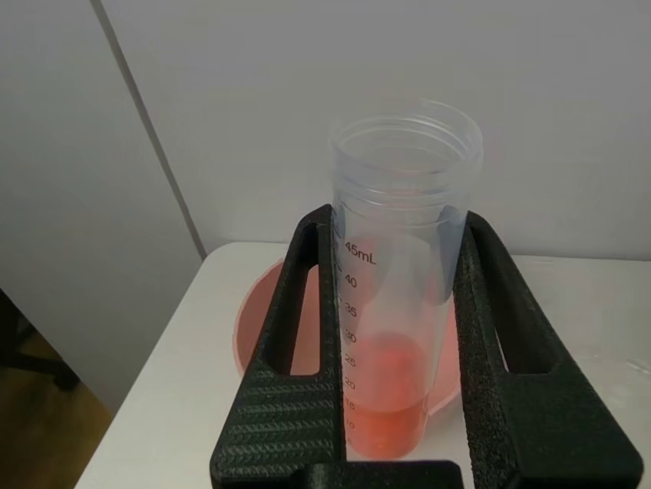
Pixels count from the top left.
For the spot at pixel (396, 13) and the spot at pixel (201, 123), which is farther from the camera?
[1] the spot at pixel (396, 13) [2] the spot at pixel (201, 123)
[2] the spot at pixel (201, 123)
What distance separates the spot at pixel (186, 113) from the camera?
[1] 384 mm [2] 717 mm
[1] 384 mm
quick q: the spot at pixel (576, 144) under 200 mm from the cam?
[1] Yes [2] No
[2] No
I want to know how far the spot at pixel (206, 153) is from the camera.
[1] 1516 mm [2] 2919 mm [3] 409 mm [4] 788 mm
[3] 409 mm
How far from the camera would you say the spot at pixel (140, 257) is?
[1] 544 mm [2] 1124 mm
[1] 544 mm
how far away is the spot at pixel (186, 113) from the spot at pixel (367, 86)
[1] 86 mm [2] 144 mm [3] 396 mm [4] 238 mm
[2] 144 mm
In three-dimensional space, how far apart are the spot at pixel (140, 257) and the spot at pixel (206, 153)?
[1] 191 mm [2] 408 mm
[1] 191 mm
